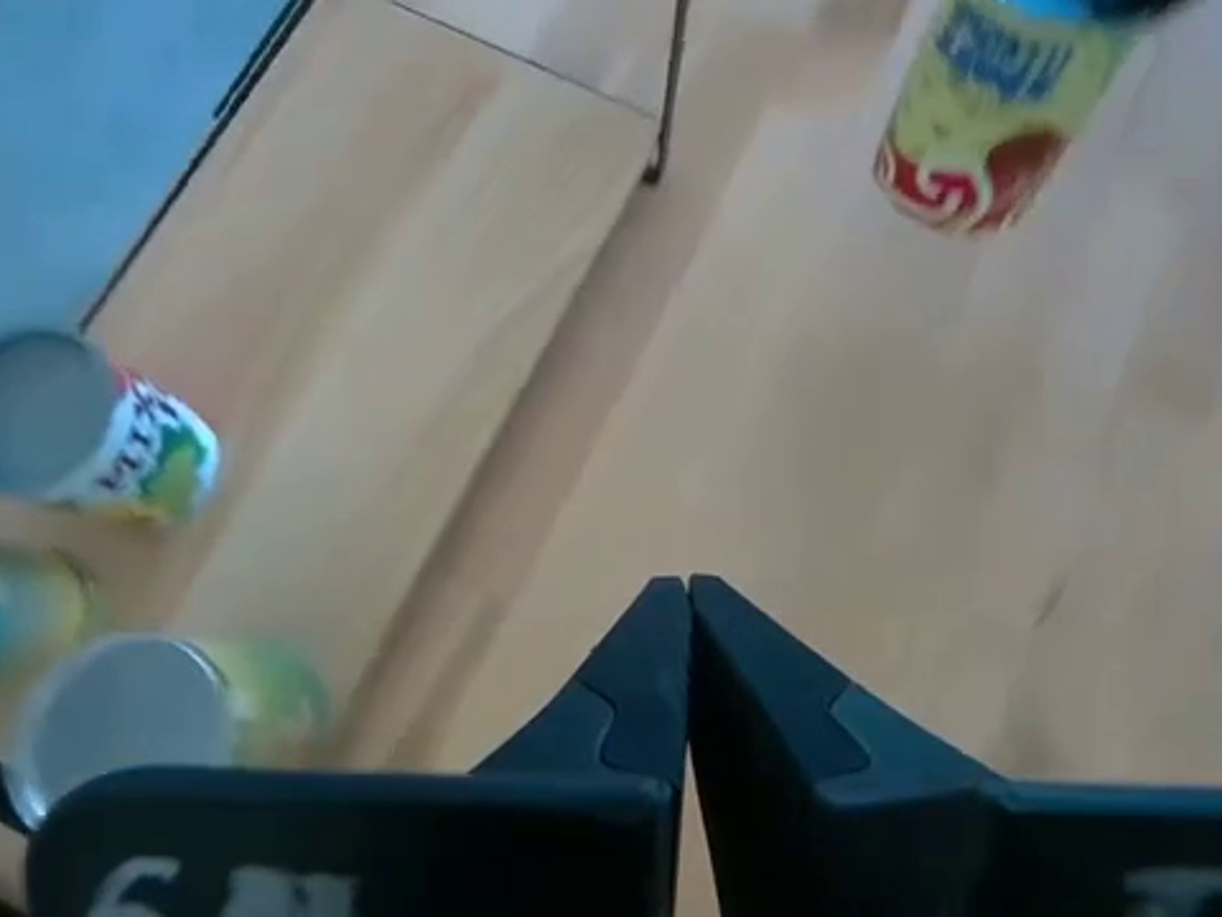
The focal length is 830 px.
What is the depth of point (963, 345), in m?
0.440
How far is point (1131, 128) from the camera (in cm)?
47.1
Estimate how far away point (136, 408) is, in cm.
30.9
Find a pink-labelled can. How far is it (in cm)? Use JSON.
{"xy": [77, 436], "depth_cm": 29.4}
